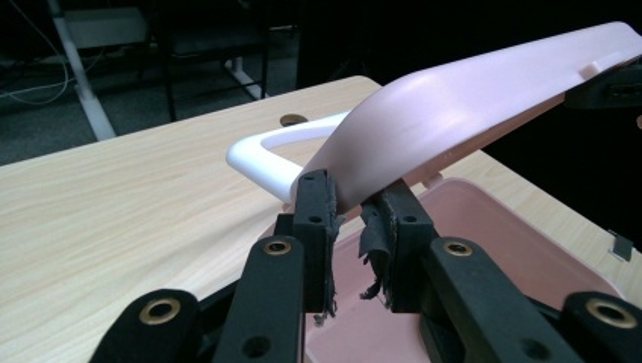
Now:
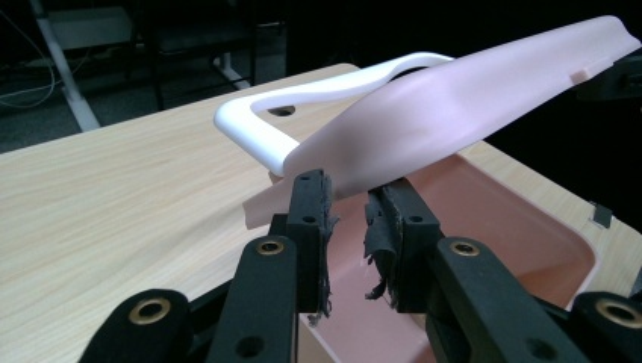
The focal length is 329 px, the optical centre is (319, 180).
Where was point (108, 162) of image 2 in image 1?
[120, 175]
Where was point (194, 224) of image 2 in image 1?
[205, 244]
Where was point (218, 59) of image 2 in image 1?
[230, 62]
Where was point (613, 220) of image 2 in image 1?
[634, 252]
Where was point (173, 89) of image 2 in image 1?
[184, 90]
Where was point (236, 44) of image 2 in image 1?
[249, 48]
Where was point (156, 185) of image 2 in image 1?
[168, 200]
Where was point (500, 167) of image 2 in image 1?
[516, 191]
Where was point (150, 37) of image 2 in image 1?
[164, 39]
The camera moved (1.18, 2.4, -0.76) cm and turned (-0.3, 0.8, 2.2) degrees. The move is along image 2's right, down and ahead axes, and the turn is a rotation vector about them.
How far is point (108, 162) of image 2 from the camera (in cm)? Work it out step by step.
Same point in image 1: (120, 175)
Lens distortion: small
Without the rotation = (120, 175) rotated by (0.3, -0.8, -2.2) degrees = (114, 181)
Parallax in y = 181 - 162 = 19 px
Pixels from centre = 181 - 180 = 1 px
Depth = (focal length * move down - pixels from centre * move ahead) / parallax = (329 * 2.4 - 1 * (-0.76)) / 19 = (789.6 - (-0.76)) / 19 = 790.36 / 19 = 41.6 cm
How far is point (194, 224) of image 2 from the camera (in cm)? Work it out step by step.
Same point in image 1: (205, 244)
Lens distortion: small
Without the rotation = (205, 244) rotated by (0.3, -0.8, -2.2) degrees = (202, 247)
Parallax in y = 247 - 224 = 23 px
Pixels from centre = 247 - 180 = 67 px
Depth = (focal length * move down - pixels from centre * move ahead) / parallax = (329 * 2.4 - 67 * (-0.76)) / 23 = (789.6 - (-50.92)) / 23 = 840.52 / 23 = 36.5 cm
